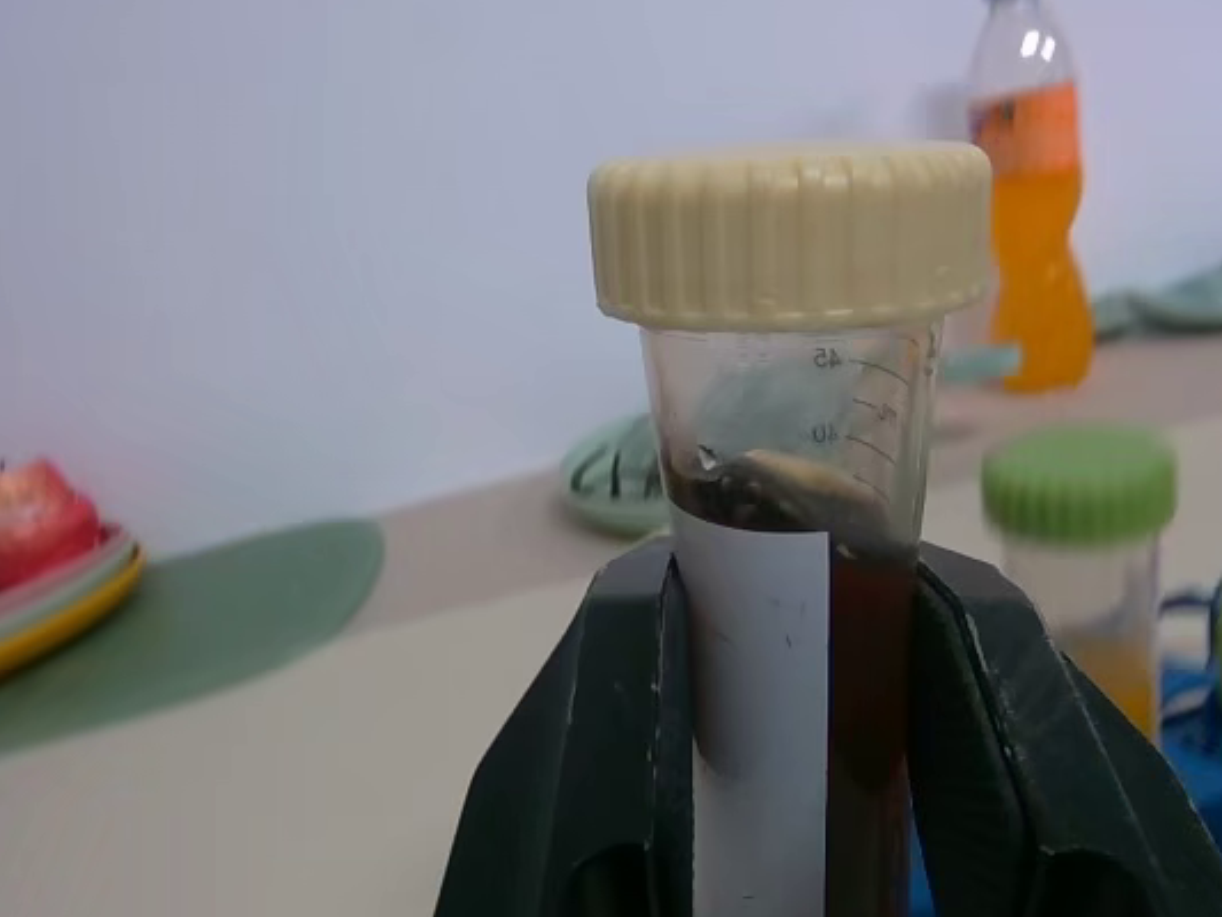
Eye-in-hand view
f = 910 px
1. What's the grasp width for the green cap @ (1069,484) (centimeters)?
3 cm
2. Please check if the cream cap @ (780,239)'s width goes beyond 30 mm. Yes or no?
No
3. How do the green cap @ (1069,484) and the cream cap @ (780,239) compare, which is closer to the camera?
The cream cap
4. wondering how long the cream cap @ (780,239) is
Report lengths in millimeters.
32 mm
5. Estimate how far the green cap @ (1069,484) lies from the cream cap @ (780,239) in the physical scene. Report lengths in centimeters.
11 cm
